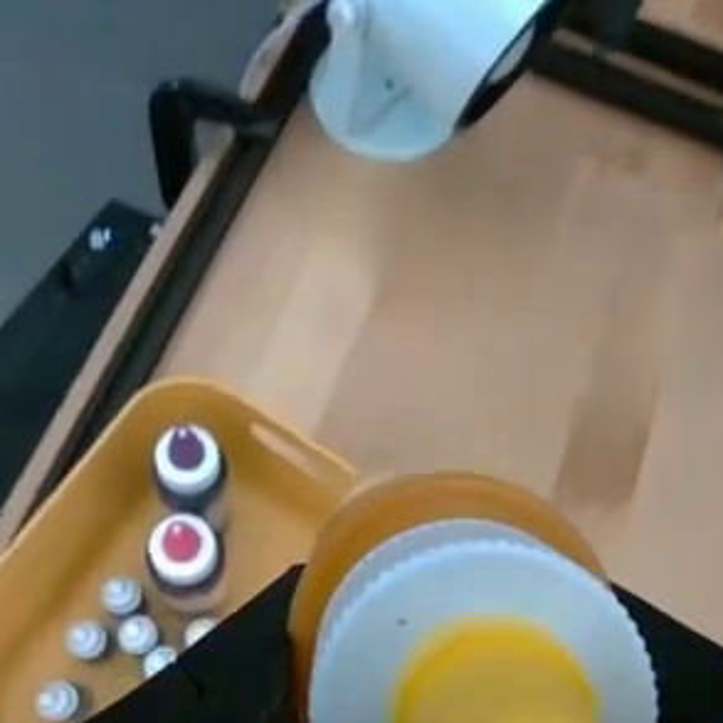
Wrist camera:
<question>Can you tell whether the bottle @ (183, 541) is broader than 5 cm? (yes/no)</question>
<answer>No</answer>
<question>How far off is the bottle @ (183, 541) from whoever took this picture? In centimetres, please.</question>
<answer>33.4 cm</answer>
